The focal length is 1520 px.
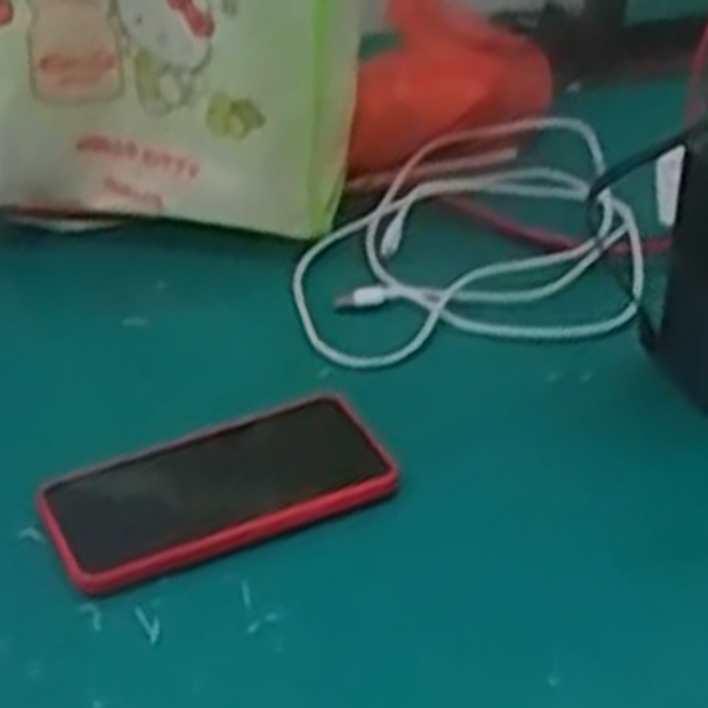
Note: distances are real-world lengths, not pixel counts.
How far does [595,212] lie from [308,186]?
169mm

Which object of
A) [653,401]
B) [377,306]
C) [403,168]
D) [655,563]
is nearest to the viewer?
[655,563]

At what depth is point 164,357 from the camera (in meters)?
0.84

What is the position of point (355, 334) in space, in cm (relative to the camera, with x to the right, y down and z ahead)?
(0.1, -1.1, 85.9)

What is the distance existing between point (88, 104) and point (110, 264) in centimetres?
9.7

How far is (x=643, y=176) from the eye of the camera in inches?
34.91

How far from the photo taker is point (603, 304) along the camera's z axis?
2.818ft

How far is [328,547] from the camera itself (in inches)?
28.25

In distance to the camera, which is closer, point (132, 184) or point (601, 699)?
point (601, 699)

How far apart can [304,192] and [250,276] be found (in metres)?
0.06

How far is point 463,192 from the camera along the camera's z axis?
952mm

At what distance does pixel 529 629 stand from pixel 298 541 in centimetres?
12.1

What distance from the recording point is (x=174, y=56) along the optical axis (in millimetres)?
872

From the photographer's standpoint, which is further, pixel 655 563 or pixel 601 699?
pixel 655 563

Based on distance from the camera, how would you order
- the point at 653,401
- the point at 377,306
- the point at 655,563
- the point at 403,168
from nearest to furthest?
the point at 655,563 → the point at 653,401 → the point at 377,306 → the point at 403,168

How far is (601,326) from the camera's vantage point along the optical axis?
84.9 centimetres

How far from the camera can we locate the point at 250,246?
928 millimetres

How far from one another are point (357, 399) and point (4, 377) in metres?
0.22

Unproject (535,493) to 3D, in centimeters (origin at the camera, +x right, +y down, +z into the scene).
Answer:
(8.8, 6.8, 74.5)

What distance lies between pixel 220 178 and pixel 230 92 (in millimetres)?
62

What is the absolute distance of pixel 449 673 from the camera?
2.139 ft

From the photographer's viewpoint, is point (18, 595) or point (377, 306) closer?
point (18, 595)

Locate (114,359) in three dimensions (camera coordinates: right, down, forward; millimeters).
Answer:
(-136, 3, 856)
